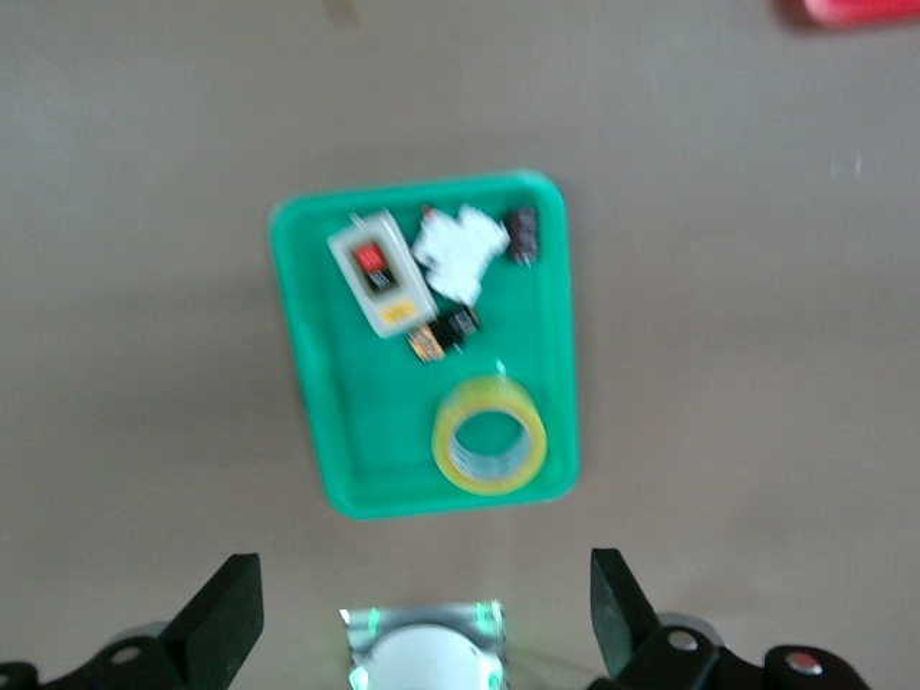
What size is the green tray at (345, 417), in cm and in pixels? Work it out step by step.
Actual span ≈ 33.2 cm
Edges: (413, 184), (451, 511)
Span in pixels = √((451 − 413)² + (511 − 184)²) = 329 px
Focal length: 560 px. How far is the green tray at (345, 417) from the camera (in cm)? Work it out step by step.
Depth = focal length × actual span ÷ span in pixels = 560 × 33.2 ÷ 329 = 56.5 cm
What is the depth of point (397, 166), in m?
0.497
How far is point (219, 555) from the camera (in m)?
0.635
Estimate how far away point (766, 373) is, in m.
0.574
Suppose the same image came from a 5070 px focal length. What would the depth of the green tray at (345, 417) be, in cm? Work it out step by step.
Depth = focal length × actual span ÷ span in pixels = 5070 × 33.2 ÷ 329 = 511.6 cm
